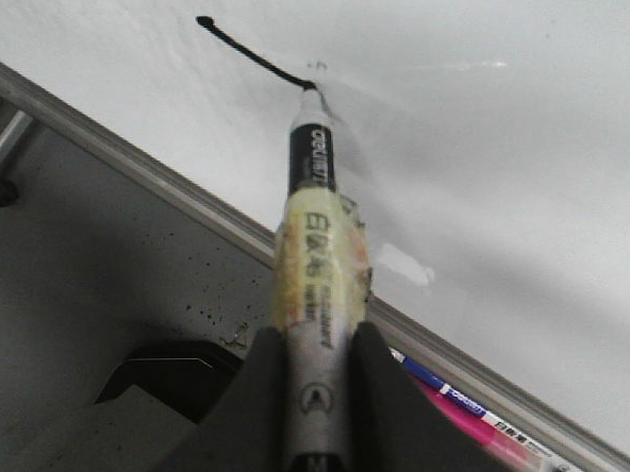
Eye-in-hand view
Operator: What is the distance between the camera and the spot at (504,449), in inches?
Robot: 14.4
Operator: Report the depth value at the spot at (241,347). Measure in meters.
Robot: 1.101
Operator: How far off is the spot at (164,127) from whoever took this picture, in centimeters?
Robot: 23.3
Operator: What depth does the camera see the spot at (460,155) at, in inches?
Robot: 6.6
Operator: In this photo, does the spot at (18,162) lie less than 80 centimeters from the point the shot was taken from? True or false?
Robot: false
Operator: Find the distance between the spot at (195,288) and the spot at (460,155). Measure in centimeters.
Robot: 102.3
